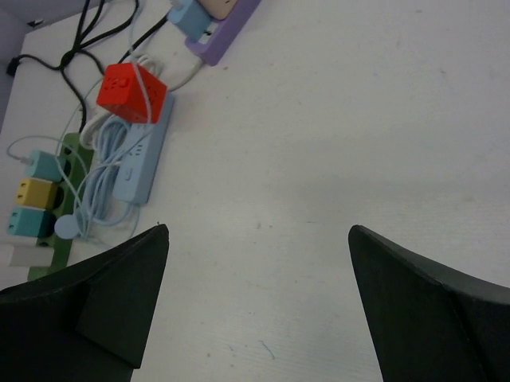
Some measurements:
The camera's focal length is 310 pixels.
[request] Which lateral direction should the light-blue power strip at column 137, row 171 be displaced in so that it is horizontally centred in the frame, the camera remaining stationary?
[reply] Right.
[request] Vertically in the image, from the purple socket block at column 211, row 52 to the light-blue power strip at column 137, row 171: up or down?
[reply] Down.
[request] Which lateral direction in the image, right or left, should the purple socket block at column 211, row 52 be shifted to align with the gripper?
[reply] Right.
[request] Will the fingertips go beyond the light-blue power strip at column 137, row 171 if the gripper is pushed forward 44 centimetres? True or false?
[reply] True.
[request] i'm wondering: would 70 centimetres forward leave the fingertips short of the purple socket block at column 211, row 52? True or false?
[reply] False.
